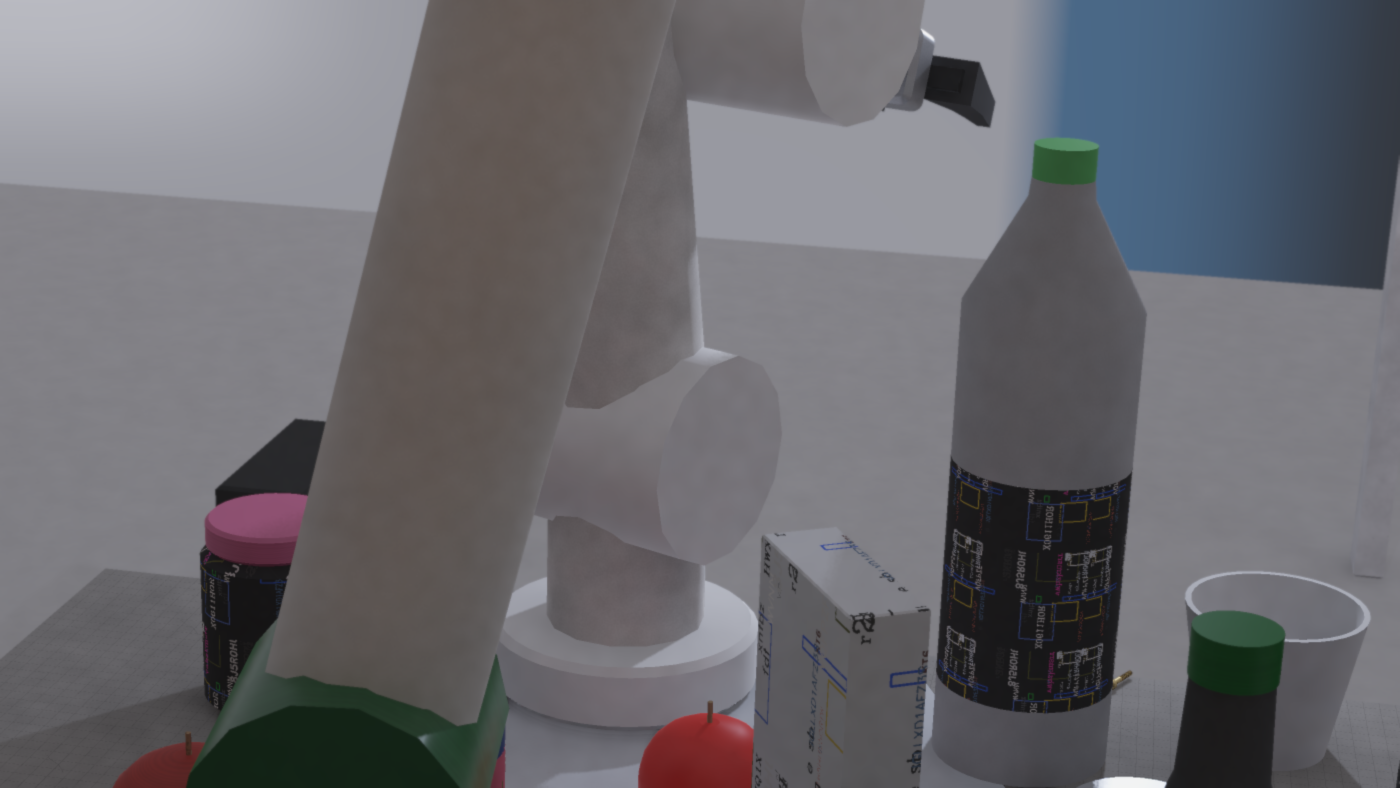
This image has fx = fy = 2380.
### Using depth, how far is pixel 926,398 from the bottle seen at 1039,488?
343.8 cm

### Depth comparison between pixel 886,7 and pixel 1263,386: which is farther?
pixel 1263,386

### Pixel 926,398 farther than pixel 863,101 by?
341.4 cm

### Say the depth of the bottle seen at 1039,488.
112.1 cm

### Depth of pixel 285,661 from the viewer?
83.3 cm

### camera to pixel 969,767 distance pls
117.6 cm

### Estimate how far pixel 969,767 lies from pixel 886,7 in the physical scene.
37.3 cm

